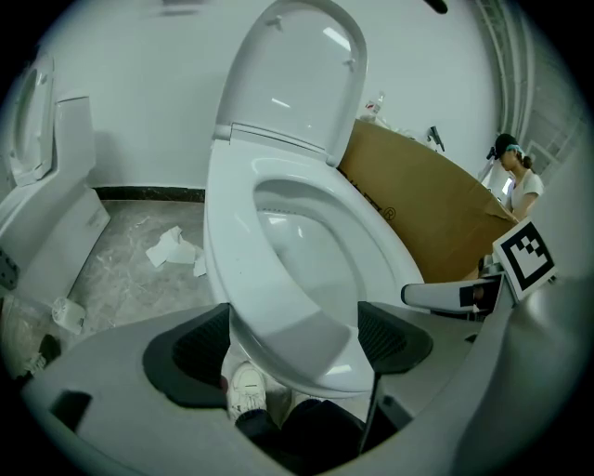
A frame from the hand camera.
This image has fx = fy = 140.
what is distance of the spot at pixel (189,285) to the camera
approximately 43.9 centimeters

Camera-wise, the spot at pixel (355,177) or the spot at pixel (311,185), which is closer?
the spot at pixel (311,185)

Estimate depth: the spot at pixel (197,240).
approximately 57.8 centimeters

Report the depth value at the spot at pixel (286,234).
approximately 44.2 centimeters

What's the distance from my viewpoint to the spot at pixel (190,155)?
approximately 52.9 centimeters

Measure the straight-line distance from the spot at pixel (355,177) to the spot at pixel (197,240).
approximately 70.4 centimeters

Measure the straight-line distance from the spot at pixel (311,185) to the spot at pixel (189,285).
approximately 54.7 centimeters

